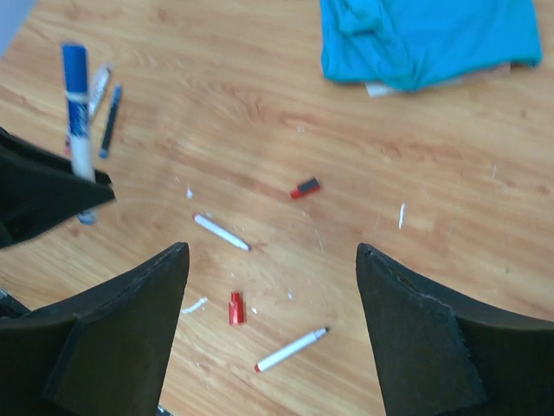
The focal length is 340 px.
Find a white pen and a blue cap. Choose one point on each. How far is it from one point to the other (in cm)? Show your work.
White pen: pixel (312, 337), depth ≈ 33.7 cm
Blue cap: pixel (74, 52), depth ≈ 22.3 cm
Difference across the image ≈ 29.2 cm
Depth difference = 33.7 - 22.3 = 11.4 cm
Total distance = √(difference across the image² + depth difference²) = √(29.2² + 11.4²) = 31.3 cm
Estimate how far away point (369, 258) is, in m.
0.131
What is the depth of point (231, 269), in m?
0.385
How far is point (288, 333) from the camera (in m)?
0.351
